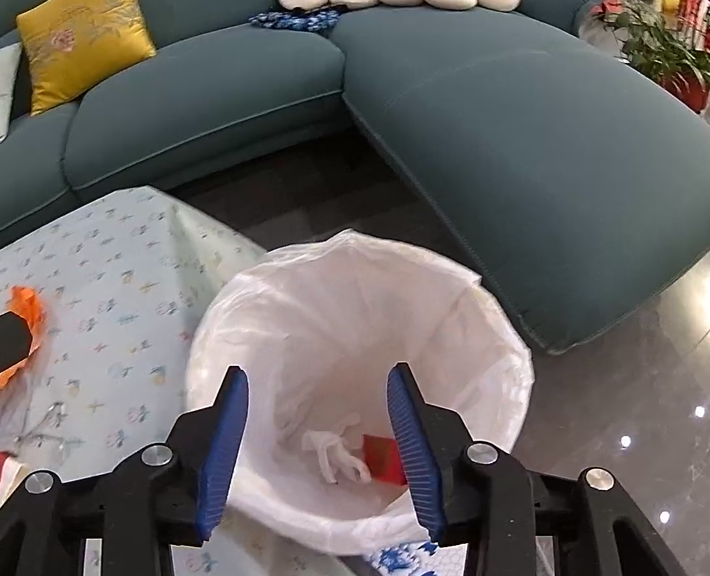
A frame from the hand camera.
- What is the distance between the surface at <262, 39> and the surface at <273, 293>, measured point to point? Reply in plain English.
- Estimated: 83.0 cm.
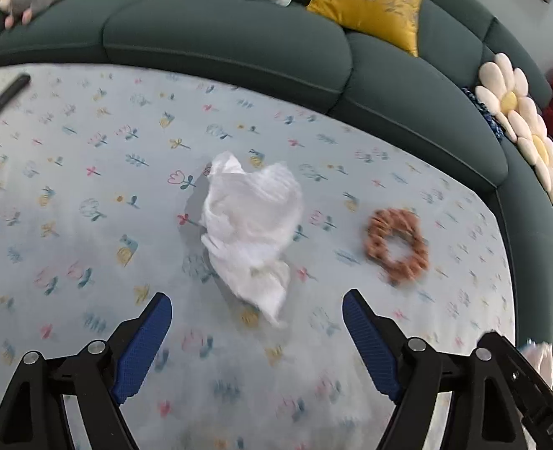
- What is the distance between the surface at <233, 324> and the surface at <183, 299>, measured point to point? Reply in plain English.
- Estimated: 3.7 cm.
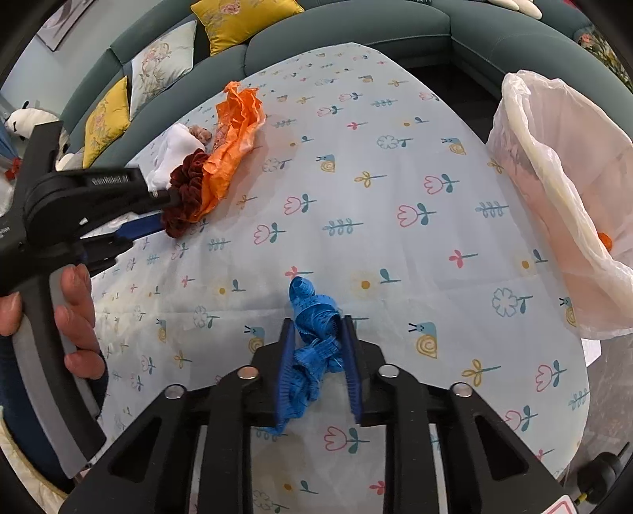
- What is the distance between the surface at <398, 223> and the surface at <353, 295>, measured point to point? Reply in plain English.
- Estimated: 5.0 cm.
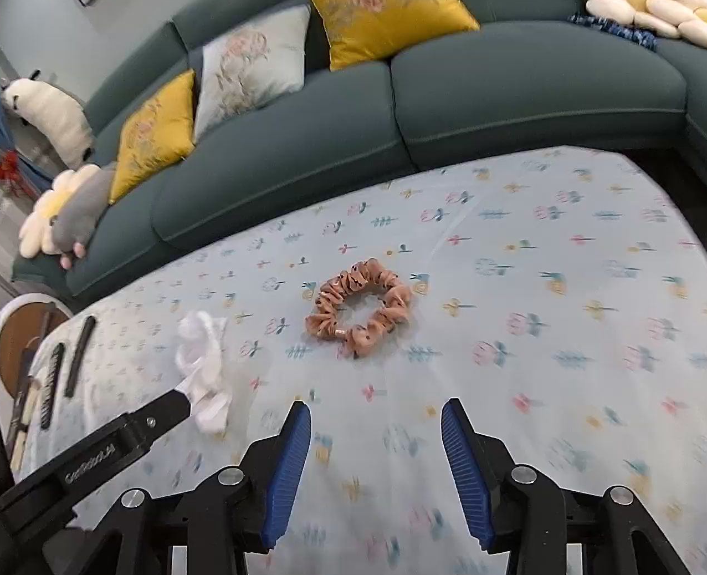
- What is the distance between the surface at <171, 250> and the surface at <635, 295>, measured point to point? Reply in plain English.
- Estimated: 101.6 cm.
